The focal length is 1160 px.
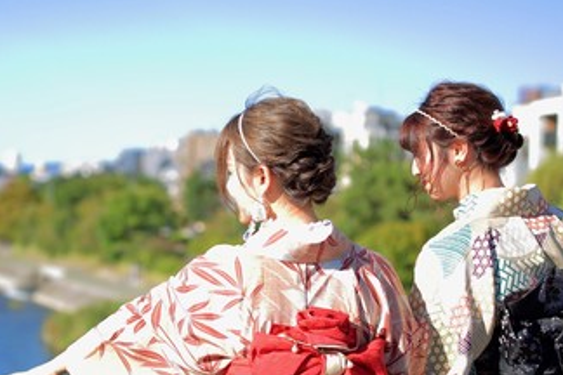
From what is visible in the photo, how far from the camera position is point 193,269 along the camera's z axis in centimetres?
201

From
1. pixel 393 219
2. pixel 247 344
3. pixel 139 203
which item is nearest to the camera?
pixel 247 344

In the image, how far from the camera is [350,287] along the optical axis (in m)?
2.05

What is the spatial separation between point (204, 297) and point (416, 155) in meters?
0.60

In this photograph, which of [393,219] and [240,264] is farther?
[393,219]

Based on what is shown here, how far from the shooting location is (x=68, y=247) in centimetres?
7438

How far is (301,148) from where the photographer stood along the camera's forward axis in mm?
2003

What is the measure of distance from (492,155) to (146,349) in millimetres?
784

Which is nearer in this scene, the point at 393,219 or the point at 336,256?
the point at 336,256

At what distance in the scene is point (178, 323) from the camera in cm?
200

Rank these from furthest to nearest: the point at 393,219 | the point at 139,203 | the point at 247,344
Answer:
the point at 139,203 → the point at 393,219 → the point at 247,344

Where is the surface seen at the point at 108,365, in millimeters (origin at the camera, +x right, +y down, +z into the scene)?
(-309, 319, 2053)

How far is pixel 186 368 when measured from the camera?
2.00m

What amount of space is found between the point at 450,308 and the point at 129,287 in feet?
180

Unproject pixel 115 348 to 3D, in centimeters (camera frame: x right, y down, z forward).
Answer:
(-30, 29, 205)

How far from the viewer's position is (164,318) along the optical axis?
201 centimetres

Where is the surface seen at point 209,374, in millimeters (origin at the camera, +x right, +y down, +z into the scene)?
(-124, 324, 2003)

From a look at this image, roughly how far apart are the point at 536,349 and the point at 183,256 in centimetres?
5580

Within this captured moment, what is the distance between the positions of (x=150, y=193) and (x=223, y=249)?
6682cm

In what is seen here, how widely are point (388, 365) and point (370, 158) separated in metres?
45.0

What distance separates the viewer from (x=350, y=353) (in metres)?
1.96

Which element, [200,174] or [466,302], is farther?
[200,174]

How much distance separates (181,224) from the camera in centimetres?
6764
